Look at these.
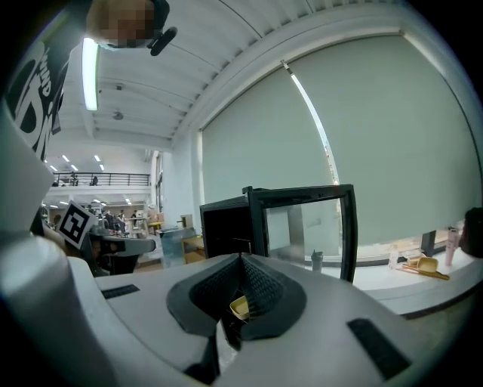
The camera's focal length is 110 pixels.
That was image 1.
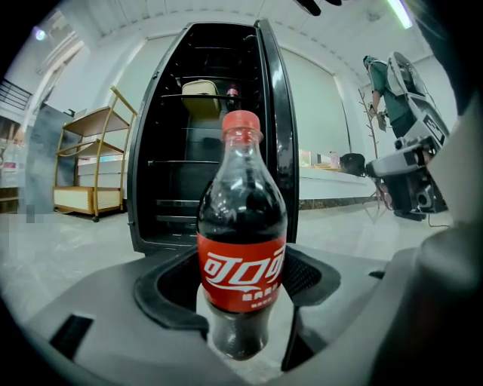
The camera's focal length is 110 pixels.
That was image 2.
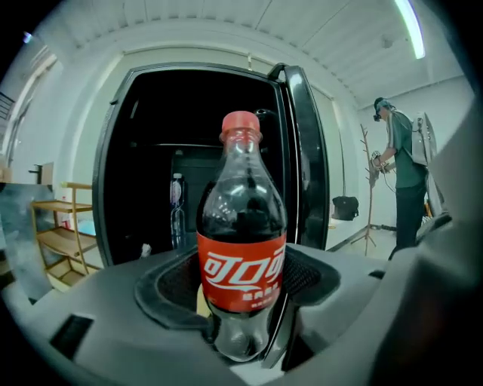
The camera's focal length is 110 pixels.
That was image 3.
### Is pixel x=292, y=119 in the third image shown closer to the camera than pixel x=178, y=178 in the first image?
Yes.

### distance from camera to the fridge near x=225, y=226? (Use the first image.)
2.0 ft.

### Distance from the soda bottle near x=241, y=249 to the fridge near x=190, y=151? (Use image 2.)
1.6 ft.

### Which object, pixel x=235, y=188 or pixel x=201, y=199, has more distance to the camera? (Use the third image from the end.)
Pixel x=201, y=199.

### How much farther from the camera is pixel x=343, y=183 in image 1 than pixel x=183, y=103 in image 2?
1.3 ft.

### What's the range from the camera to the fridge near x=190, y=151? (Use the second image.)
1.4 ft.

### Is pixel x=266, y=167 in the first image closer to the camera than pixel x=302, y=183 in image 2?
No.

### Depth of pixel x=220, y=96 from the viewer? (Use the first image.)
4.6 ft.

